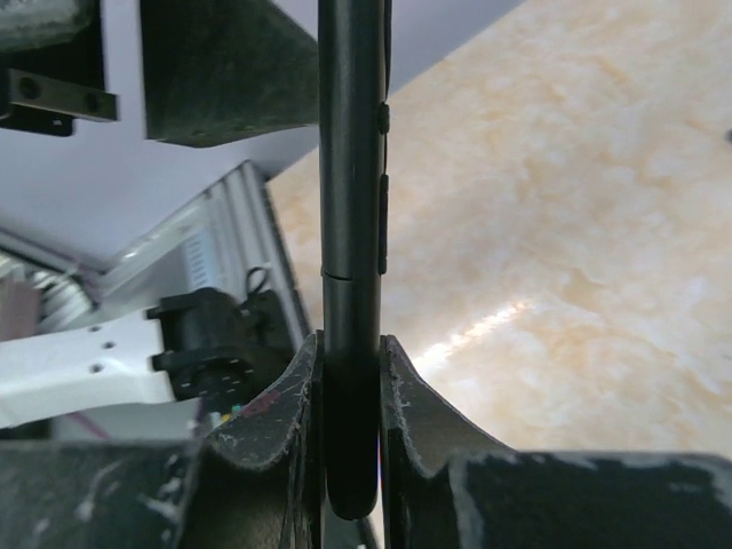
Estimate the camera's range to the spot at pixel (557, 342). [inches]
15.5
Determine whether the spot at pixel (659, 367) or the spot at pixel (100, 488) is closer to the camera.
spot at pixel (100, 488)
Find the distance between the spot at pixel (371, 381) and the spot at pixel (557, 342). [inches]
12.8
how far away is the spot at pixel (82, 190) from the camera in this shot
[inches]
24.5
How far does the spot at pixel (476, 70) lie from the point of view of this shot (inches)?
21.3
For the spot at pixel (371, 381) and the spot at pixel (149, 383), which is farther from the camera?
spot at pixel (149, 383)
